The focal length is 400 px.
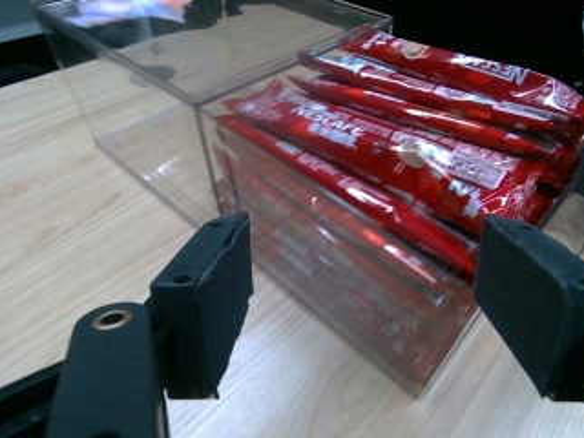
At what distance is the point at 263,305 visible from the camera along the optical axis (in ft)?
0.776

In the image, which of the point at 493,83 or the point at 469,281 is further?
the point at 493,83

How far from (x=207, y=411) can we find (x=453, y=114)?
191 mm

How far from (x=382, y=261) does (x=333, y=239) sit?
0.091 ft

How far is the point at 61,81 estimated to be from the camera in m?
0.442

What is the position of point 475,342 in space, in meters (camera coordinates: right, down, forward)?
(0.103, 0.069, 0.213)

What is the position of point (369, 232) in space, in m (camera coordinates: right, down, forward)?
(0.031, 0.005, 0.157)

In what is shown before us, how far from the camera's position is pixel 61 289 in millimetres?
250

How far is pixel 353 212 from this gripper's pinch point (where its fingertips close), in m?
0.052

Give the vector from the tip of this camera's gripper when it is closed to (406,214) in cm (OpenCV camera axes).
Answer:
(2.5, -0.8, 4.0)

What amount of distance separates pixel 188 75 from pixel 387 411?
1.062 feet

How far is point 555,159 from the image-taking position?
0.168m

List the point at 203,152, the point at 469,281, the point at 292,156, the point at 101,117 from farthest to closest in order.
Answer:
the point at 101,117
the point at 203,152
the point at 292,156
the point at 469,281

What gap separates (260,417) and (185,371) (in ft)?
0.441

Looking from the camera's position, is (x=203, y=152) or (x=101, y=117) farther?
(x=101, y=117)

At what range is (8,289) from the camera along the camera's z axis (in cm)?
25.2

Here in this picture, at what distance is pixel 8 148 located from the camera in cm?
35.5

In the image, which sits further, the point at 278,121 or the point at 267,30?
the point at 267,30

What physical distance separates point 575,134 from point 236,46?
0.994 feet

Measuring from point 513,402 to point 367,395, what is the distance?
7.4cm

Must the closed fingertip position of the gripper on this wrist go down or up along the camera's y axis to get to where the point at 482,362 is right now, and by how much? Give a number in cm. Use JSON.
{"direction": "down", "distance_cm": 7.1}

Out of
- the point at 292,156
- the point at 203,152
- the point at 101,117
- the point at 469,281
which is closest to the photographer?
the point at 469,281

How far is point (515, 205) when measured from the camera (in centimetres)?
14.8

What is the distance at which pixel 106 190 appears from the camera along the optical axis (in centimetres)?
31.3

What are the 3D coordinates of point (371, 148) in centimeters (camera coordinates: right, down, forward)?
(3.3, -2.9, 15.9)

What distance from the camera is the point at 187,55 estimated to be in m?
0.361

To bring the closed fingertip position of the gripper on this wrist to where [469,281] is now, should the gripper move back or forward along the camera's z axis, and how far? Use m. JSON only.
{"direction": "forward", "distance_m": 0.026}
